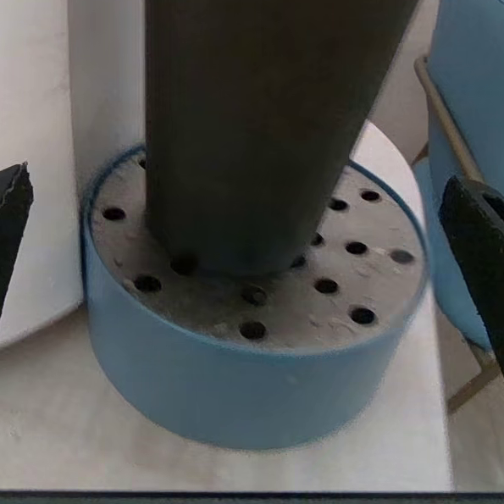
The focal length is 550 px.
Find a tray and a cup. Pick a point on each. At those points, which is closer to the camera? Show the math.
Tray: at (238, 395), depth: about 15.7 cm
Cup: at (271, 63), depth: about 12.7 cm
Compare the depths: 12.7 < 15.7
Closer to the camera: cup
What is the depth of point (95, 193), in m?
0.189
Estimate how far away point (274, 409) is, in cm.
16.0
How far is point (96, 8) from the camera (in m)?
0.147
